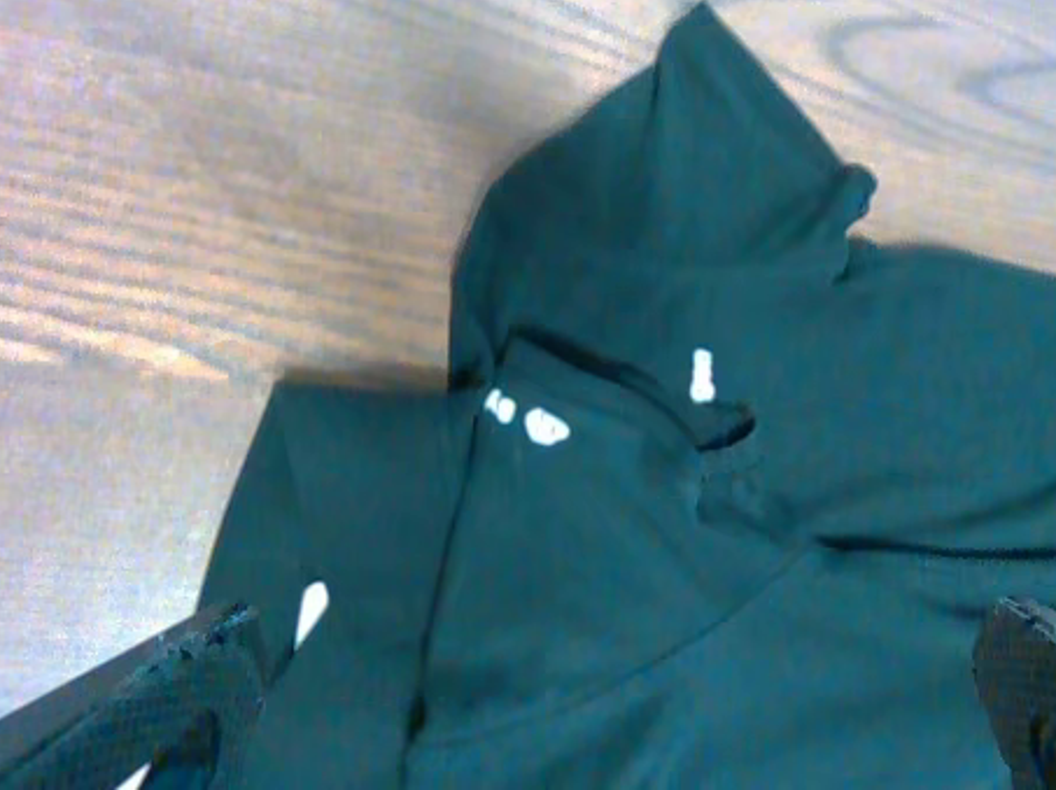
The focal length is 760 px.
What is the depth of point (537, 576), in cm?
32.5
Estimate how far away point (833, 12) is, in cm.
46.7
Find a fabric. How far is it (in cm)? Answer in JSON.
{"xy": [663, 583], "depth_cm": 34.2}
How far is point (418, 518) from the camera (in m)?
0.315
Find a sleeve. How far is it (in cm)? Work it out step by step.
Pixel: (336, 520)
Edge pixels: (210, 561), (430, 606)
Size in pixels = √((430 - 210)² + (606 - 561)²) = 225 px
Actual size ≈ 8.6 cm
Distance from the camera = focal length × actual size / size in pixels = 760 × 8.6 / 225 = 29.0 cm
